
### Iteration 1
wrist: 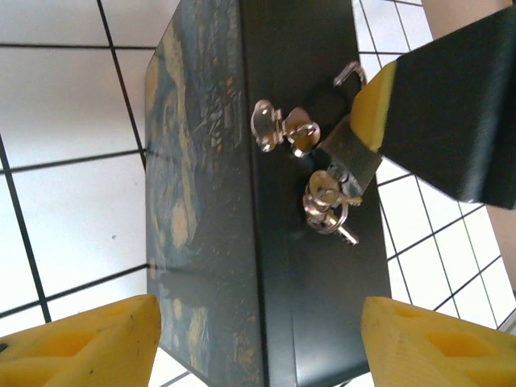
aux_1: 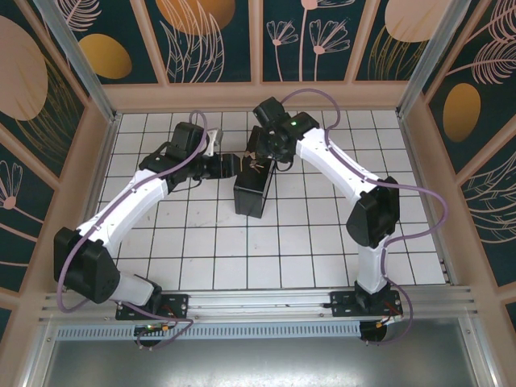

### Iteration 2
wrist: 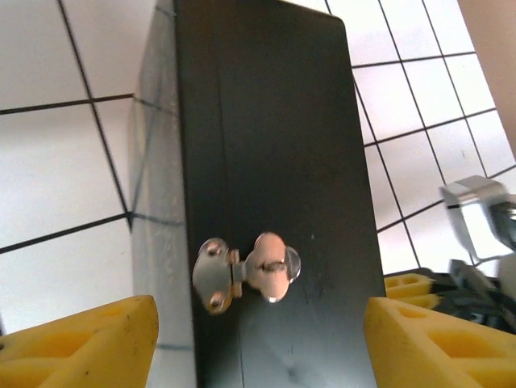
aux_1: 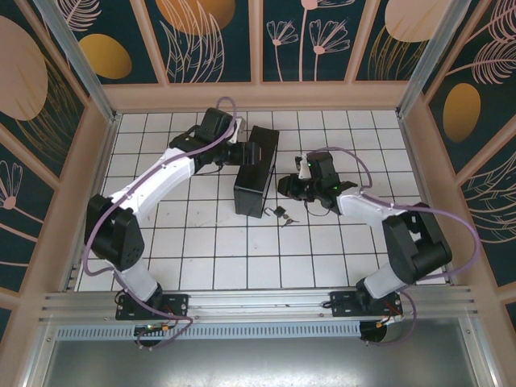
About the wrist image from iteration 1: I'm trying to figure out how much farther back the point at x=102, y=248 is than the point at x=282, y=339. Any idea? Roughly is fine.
Approximately 132 mm

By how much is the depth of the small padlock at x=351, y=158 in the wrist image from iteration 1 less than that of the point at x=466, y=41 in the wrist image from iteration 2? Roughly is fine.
372 mm

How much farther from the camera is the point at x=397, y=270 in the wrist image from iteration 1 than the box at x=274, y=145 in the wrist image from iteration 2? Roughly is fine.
314 mm

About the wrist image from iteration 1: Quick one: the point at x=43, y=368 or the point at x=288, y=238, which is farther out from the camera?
The point at x=288, y=238

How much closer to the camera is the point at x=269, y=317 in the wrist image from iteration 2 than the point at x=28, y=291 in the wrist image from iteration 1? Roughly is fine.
119 mm

